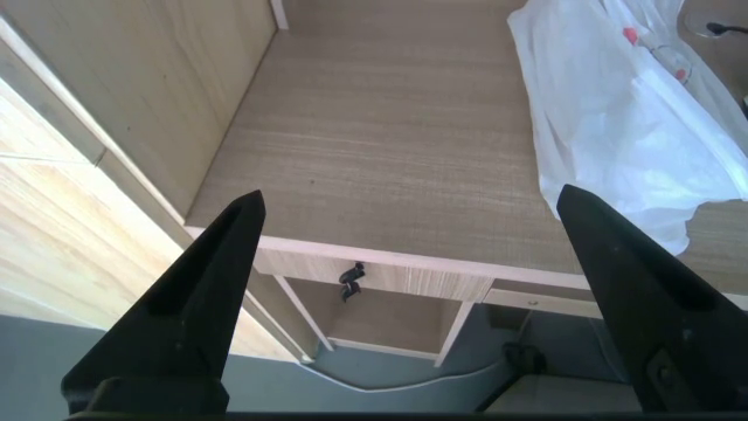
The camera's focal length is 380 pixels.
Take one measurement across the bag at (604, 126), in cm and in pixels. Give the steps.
Physical span ≈ 19.5 cm
Opposite edges: (534, 140), (734, 102)
Span in pixels = √((734 - 534)² + (140 - 102)²) = 204 px
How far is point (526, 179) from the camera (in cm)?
38.6
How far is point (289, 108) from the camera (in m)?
0.45
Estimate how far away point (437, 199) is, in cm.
37.6
